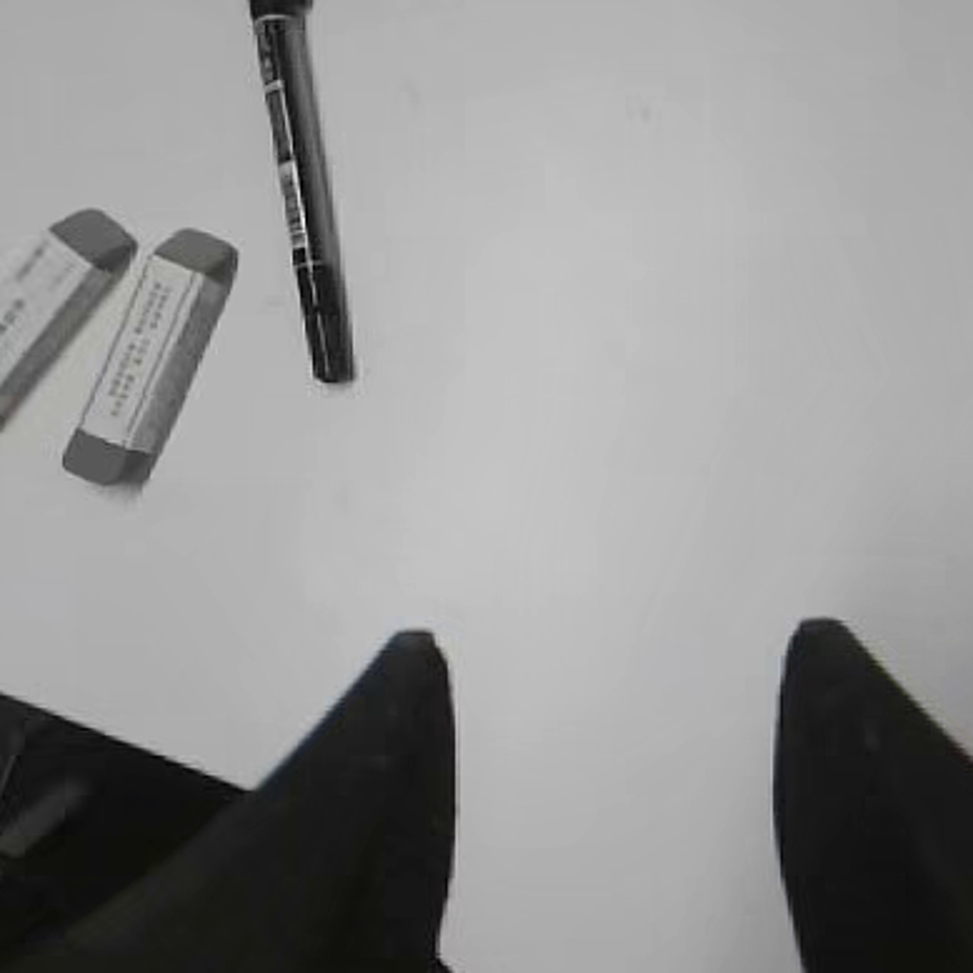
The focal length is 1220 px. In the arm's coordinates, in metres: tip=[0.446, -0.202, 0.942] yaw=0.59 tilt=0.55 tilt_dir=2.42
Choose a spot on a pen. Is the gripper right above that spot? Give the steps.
Pen: pixel (293, 141)
Spot straight below the gripper: (717, 653)
Gap right in the picture ≈ -0.098 m
Gap up in the picture ≈ 0.123 m
Picture right, in the arm's axes = (cos(yaw), sin(yaw)) = (cos(0.59), sin(0.59)) = (0.831, 0.556)
Picture up, in the arm's axes = (-sin(yaw), cos(yaw)) = (-0.556, 0.831)
Move = gap right · picture right + gap up · picture up = -0.098 · (0.831, 0.556) + 0.123 · (-0.556, 0.831) = (-0.150, 0.048) m
New position = tip + move = (0.446, -0.202) + (-0.150, 0.048) = (0.296, -0.154) m
Length of the move = √((-0.150)² + 0.048²) = 0.157 m
Lined up (within 0.02 m)? 0.157 ≥ 0.02, so no
